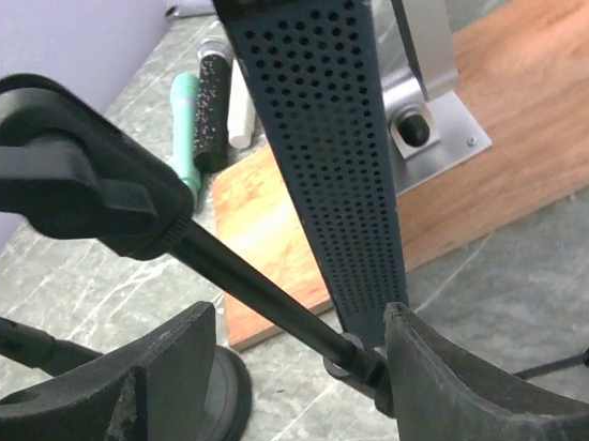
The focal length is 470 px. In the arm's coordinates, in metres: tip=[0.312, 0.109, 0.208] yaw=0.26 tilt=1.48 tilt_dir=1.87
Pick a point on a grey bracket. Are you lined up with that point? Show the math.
Grey bracket: at (419, 86)
Spot straight below the gripper: (297, 313)
Error right in the image ~ 0.036 m
Error up in the image ~ 0.245 m
Image right, in the arm's axes = (cos(yaw), sin(yaw)) = (cos(0.26), sin(0.26)) = (0.966, 0.257)
Image up, in the arm's axes = (-sin(yaw), cos(yaw)) = (-0.257, 0.966)
Move = error right * image right + error up * image up = 0.036 * (0.966, 0.257) + 0.245 * (-0.257, 0.966) = (-0.028, 0.246) m
Target = tip + move = (0.312, 0.109) + (-0.028, 0.246) = (0.284, 0.355) m
Distance to move = sqrt((-0.028)**2 + 0.246**2) = 0.248 m
Lined up (within 0.02 m)? 0.248 >= 0.02, so no
